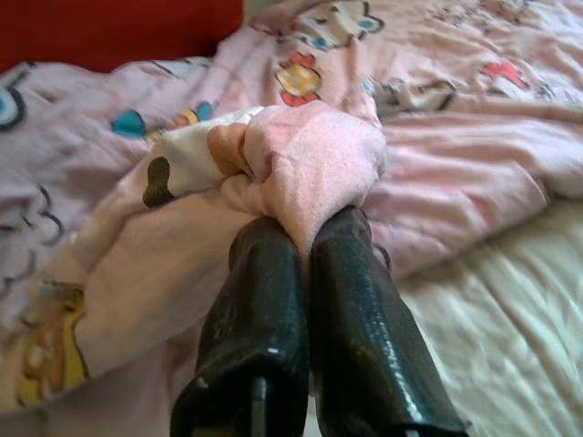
Find any blanket and give the pixel.
(311,164)
what is distance of the spot at pixel (137,135) to the camera
Roughly is fine. Reply in plain English.
The spot at pixel (137,135) has a depth from the camera of 390 mm.
